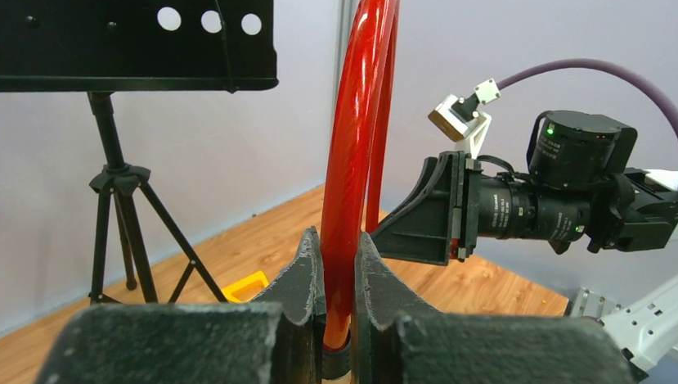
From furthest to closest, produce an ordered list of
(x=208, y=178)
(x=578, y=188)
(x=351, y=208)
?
(x=208, y=178) > (x=578, y=188) > (x=351, y=208)

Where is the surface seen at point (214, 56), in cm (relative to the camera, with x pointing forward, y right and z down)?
(40.3, -14.1, -15.4)

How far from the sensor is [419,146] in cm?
91.9

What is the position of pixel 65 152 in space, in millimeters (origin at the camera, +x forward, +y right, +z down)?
(574, -443, -63)

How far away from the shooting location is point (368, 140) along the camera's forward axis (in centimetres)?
10.2

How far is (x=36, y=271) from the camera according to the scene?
0.602 m

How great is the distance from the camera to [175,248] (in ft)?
2.591

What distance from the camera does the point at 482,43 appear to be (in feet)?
2.425

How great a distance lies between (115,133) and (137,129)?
0.775 ft

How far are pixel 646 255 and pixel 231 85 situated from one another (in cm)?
80.8

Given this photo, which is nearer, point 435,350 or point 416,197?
point 435,350

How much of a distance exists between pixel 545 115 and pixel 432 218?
0.135 metres

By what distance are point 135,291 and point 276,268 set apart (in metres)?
0.270

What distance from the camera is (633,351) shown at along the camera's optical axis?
0.439m

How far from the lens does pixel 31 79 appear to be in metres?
0.345

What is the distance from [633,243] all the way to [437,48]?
62.5cm

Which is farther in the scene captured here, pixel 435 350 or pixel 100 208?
pixel 100 208

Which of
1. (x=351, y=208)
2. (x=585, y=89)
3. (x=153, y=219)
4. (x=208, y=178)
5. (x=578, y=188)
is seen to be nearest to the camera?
(x=351, y=208)

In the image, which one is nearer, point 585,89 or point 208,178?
point 585,89

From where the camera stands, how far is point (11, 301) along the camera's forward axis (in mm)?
590

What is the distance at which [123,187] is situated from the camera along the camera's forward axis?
17.23 inches

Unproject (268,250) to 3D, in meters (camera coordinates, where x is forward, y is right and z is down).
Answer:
(0.809, -0.160, 0.135)

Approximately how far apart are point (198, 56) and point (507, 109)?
24.65 inches
